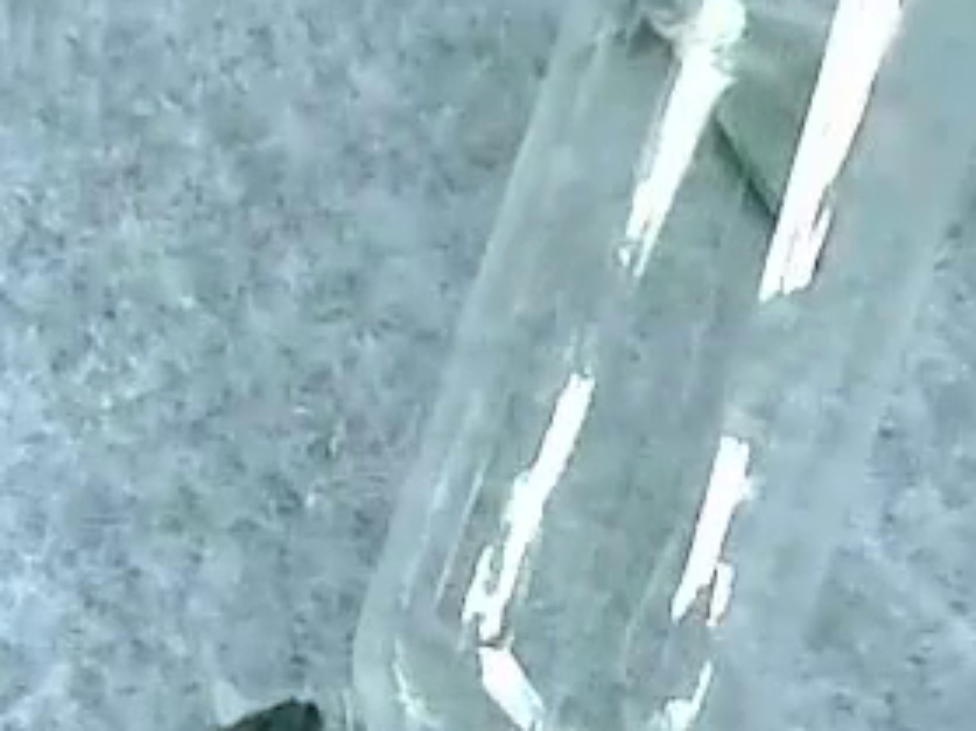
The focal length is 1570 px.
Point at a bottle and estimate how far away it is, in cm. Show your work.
Pixel: (729, 197)
Edges: (445, 371), (847, 492)
Apparent span = sqrt((847 - 445)^2 + (492 - 371)^2) = 420 px
Physical span: about 4.7 cm
Distance from the camera = focal length * physical span / apparent span = 1570 * 4.7 / 420 = 17.6 cm
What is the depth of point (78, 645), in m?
0.179
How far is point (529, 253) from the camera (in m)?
0.179
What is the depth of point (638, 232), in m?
0.178
